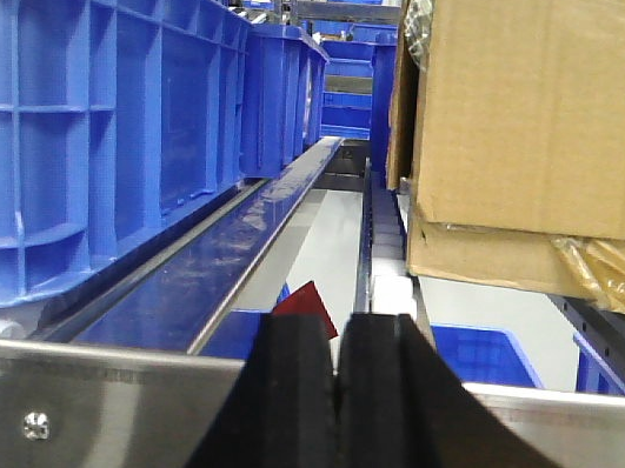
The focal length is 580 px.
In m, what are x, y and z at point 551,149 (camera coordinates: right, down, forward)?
(0.125, -0.044, 0.301)

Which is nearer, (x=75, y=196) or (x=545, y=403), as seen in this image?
(x=545, y=403)

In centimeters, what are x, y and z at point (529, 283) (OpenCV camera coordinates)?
(12.1, 2.8, 32.5)

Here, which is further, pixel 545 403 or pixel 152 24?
pixel 152 24

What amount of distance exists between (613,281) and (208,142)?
0.321 meters

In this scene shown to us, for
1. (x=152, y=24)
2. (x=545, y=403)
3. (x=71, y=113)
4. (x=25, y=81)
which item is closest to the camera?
(x=545, y=403)

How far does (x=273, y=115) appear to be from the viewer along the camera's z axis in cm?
62.6

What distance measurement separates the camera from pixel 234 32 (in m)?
0.516

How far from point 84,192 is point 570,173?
24.4 cm

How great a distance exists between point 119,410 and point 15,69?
0.456 feet

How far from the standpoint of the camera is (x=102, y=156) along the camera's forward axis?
0.295 m

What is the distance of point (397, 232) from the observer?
1.453 ft

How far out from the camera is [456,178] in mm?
314

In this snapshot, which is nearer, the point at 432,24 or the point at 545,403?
the point at 545,403

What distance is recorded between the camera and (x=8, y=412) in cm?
18.2

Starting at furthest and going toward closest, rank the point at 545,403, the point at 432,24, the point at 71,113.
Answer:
the point at 432,24
the point at 71,113
the point at 545,403

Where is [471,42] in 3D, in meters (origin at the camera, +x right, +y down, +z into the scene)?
(0.083, -0.100, 0.297)

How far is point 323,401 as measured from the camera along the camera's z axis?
0.289 feet

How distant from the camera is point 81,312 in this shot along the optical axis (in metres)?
0.275

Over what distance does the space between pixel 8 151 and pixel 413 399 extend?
0.214m

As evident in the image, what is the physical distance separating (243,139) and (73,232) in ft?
1.179

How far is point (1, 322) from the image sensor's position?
0.811ft

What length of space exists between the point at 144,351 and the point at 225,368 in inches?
1.02
